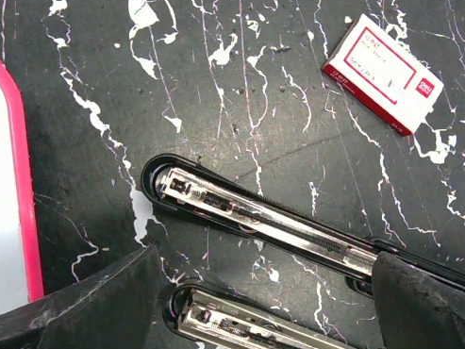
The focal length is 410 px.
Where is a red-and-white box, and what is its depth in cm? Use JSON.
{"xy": [372, 65], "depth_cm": 24.2}
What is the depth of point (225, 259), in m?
0.237
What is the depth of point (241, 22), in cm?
23.4
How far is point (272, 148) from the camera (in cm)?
24.1
